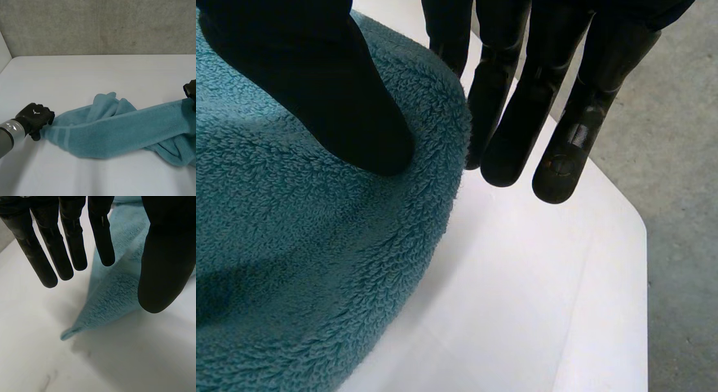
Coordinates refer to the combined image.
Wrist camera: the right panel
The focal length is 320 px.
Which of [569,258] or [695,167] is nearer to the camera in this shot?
[569,258]

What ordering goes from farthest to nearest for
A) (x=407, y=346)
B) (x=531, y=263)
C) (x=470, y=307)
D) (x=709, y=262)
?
(x=709, y=262) → (x=531, y=263) → (x=470, y=307) → (x=407, y=346)

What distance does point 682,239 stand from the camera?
0.652m

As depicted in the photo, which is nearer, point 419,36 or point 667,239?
point 419,36

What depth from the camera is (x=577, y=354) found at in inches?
12.46

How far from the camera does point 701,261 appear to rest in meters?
0.652

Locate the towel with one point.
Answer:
(294,270)

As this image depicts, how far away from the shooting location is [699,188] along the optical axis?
0.597 m

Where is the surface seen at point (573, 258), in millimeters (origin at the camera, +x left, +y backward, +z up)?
(-151, -405, -82)

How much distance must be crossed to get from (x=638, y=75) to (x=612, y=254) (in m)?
0.326

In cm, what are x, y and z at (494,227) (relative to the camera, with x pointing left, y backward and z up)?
(-4.2, -34.1, -3.6)

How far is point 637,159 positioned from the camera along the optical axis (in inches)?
24.63

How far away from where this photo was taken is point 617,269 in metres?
0.463

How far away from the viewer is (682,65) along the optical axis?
530mm

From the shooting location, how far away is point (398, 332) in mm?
219

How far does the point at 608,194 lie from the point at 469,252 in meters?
0.424

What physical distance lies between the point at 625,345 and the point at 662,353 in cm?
56.4
